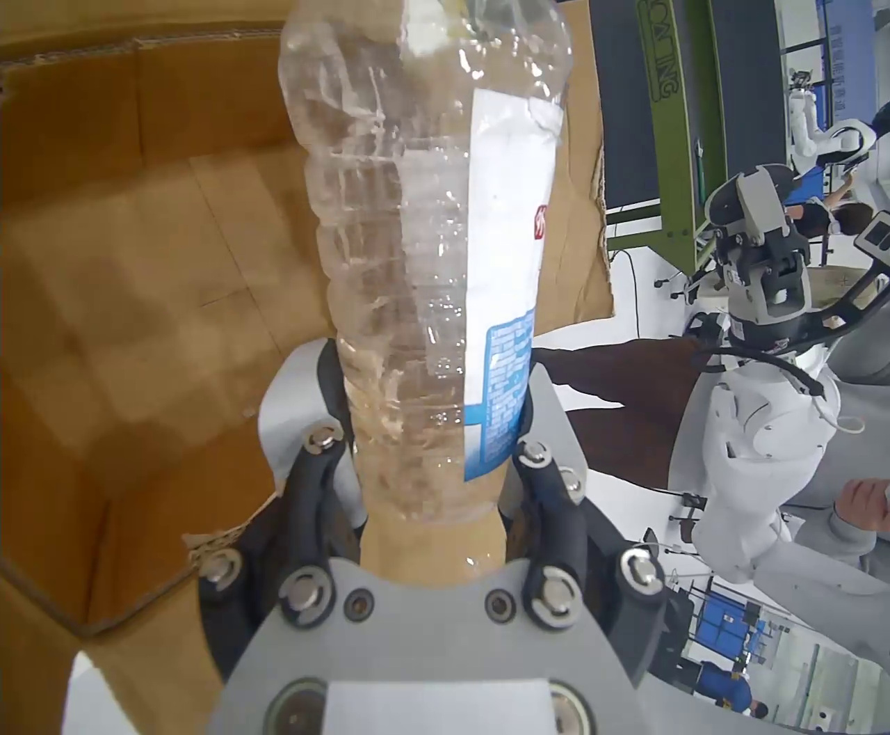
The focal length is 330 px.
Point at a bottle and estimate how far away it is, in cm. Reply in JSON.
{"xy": [425, 113], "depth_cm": 6.8}
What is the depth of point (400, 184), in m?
0.075
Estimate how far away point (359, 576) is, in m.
0.060
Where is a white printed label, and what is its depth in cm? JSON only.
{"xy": [514, 136], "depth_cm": 7.2}
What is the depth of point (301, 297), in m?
0.335
